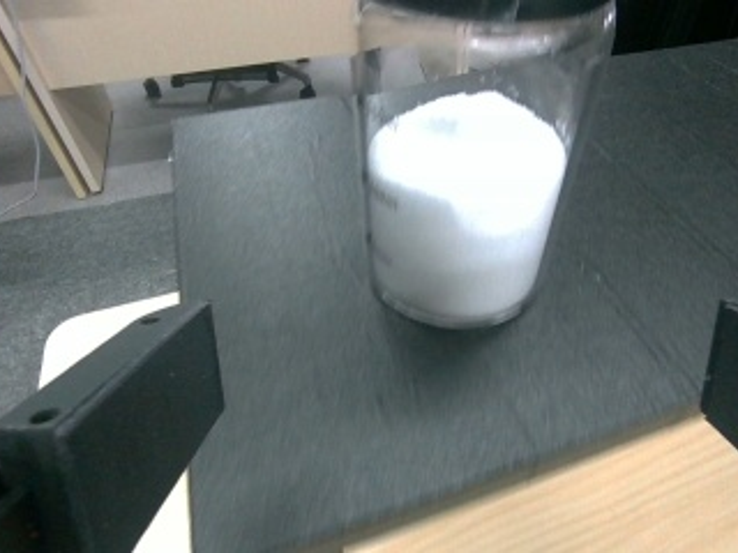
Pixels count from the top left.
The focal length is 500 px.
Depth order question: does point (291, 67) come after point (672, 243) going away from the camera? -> Yes.
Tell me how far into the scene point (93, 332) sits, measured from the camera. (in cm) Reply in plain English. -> Seen from the camera, point (93, 332) lies at a depth of 42.3cm.
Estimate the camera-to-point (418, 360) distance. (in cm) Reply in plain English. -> Point (418, 360) sits 19.7cm from the camera.
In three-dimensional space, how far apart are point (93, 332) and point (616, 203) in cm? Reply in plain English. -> distance from point (93, 332) to point (616, 203) is roughly 39.9cm
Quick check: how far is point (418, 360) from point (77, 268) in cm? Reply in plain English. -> The 3D distance between point (418, 360) and point (77, 268) comes to 140.8cm.
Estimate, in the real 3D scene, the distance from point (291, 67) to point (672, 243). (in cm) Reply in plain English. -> The Euclidean distance from point (291, 67) to point (672, 243) measures 206.5cm.
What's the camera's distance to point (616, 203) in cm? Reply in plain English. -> From the viewpoint of this photo, point (616, 203) is 25.8cm away.
